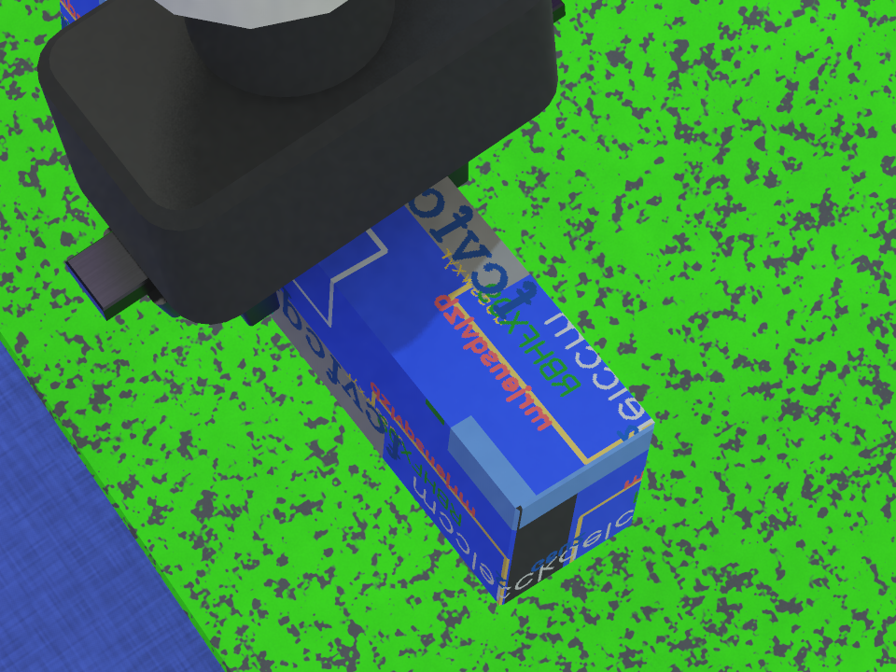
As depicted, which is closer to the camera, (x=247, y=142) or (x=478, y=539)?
(x=247, y=142)

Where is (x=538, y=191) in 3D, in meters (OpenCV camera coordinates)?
(0.031, -0.049, 1.091)

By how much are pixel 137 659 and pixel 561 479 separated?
3.709ft

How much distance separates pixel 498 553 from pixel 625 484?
3.4 centimetres

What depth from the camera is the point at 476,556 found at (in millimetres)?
750

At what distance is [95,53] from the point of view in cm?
68.6

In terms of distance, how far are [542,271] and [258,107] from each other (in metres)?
0.422

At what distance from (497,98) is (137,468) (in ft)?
1.365

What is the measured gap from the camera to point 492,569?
2.445ft

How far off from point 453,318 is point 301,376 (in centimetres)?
36.1

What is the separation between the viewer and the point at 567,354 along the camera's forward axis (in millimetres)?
734

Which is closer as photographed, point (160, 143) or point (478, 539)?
point (160, 143)

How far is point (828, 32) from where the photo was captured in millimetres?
1089

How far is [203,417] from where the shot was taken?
1094 millimetres

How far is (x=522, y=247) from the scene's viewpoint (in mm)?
1092

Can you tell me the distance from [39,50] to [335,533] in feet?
0.637

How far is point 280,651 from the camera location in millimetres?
1099

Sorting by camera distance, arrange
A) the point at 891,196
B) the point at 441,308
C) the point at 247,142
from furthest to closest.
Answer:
the point at 891,196 → the point at 441,308 → the point at 247,142

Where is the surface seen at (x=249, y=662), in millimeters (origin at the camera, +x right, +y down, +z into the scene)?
(-68, 113, 1099)

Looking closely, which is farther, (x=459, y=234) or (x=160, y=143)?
(x=459, y=234)

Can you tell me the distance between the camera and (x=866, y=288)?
3.587 ft

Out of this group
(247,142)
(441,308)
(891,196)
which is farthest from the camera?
(891,196)

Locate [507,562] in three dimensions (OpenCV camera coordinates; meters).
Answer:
(0.014, 0.052, 0.735)
